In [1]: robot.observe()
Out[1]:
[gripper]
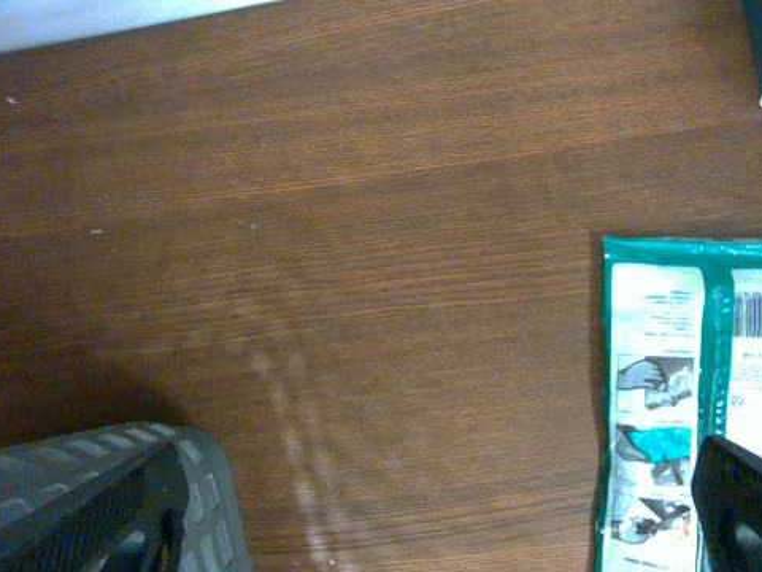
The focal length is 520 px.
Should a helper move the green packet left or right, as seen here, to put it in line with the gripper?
Left
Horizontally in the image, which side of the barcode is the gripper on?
Left
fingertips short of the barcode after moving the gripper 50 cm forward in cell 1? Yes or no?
No
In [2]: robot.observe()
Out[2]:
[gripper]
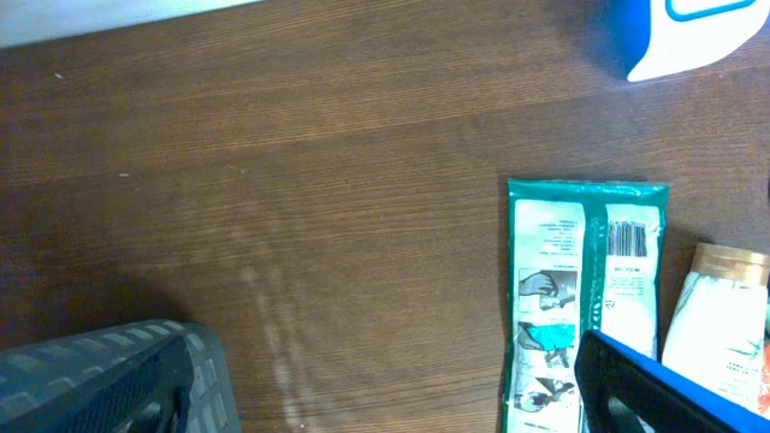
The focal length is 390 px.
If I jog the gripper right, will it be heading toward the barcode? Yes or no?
Yes
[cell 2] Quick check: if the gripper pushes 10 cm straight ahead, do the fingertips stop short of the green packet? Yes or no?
Yes
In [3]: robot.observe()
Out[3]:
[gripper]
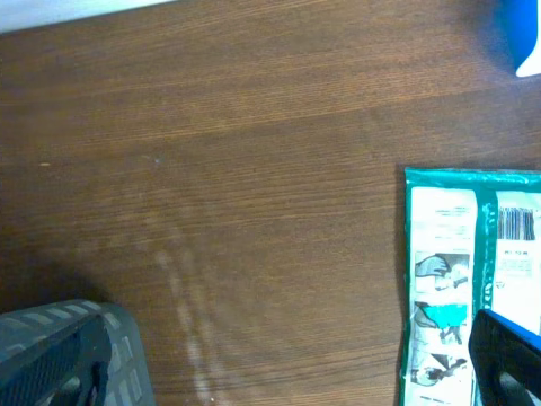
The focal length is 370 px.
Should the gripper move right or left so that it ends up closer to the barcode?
Right
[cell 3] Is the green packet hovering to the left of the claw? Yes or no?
No
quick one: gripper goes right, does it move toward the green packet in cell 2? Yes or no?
Yes
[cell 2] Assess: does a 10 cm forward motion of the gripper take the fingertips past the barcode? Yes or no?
No
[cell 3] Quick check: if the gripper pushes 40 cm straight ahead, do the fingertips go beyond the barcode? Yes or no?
Yes
